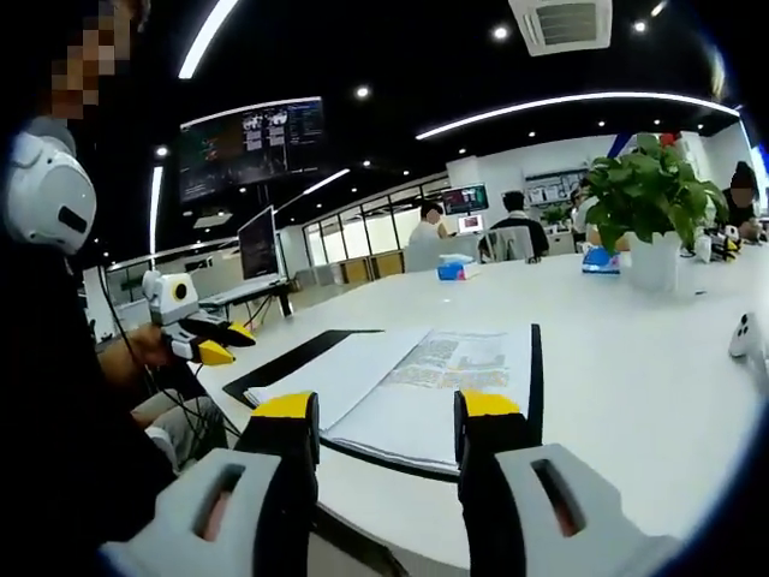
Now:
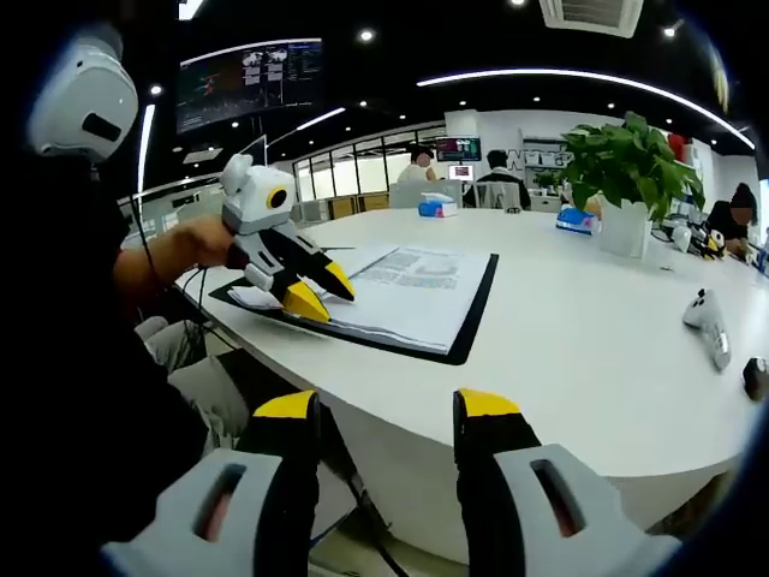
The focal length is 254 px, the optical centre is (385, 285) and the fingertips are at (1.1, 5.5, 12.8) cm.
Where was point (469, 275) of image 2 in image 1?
[518, 364]
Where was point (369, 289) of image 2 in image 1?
[409, 398]
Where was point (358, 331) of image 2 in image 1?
[404, 460]
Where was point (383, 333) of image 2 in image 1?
[436, 464]
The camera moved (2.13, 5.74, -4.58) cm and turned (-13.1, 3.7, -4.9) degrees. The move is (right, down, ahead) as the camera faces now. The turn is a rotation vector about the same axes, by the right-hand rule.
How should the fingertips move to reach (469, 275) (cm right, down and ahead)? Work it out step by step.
Match in image 1: (518, 364)
Lens distortion: too large to triangulate
Estimated depth ≈ 34.9 cm
Right of the camera ≈ 12.0 cm
Down from the camera ≈ -1.4 cm
Offset = (right, down, depth) − fingertips = (12.0, -1.4, 34.9) − (1.1, 5.5, 12.8) = (10.9, -6.9, 22.1) cm
Between the fingers? no
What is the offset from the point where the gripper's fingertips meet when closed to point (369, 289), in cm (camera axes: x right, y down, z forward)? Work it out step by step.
Match in image 1: (409, 398)
Lens distortion: too large to triangulate
Estimated depth ≈ 33.4 cm
Right of the camera = (x − centre x) × depth / focal length = (369 − 385) × 33.4 / 254 = -2.1 cm
Down from the camera = (y − centre y) × depth / focal length = (289 − 285) × 33.4 / 254 = 0.5 cm
Offset = (right, down, depth) − fingertips = (-2.1, 0.5, 33.4) − (1.1, 5.5, 12.8) = (-3.2, -5.0, 20.6) cm
Between the fingers? no
